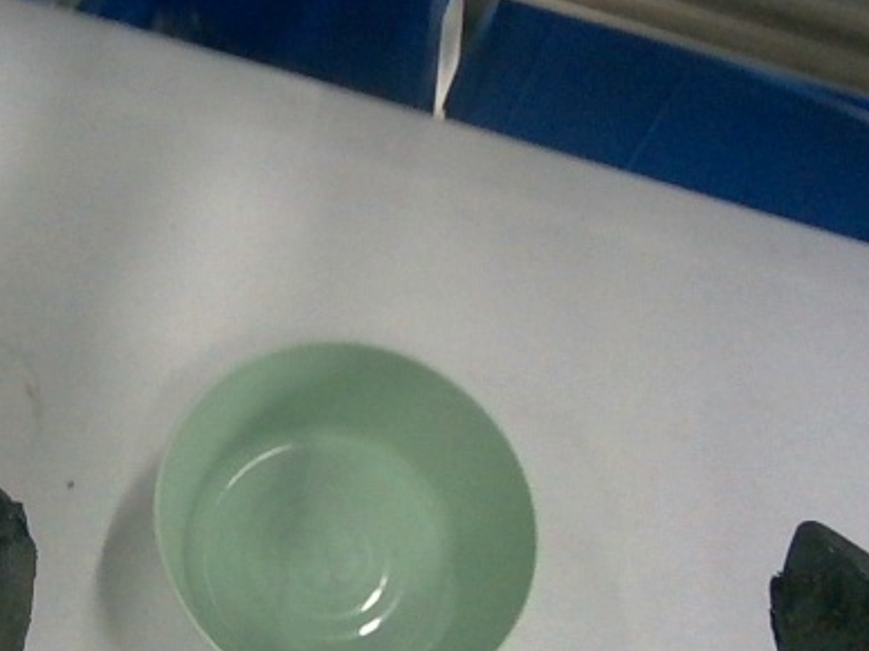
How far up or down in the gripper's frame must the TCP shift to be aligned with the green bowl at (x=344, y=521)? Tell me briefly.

It's 5.8 inches down in the gripper's frame.

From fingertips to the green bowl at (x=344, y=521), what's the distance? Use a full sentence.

The green bowl at (x=344, y=521) is located 8.7 inches from the end effector's fingertips.

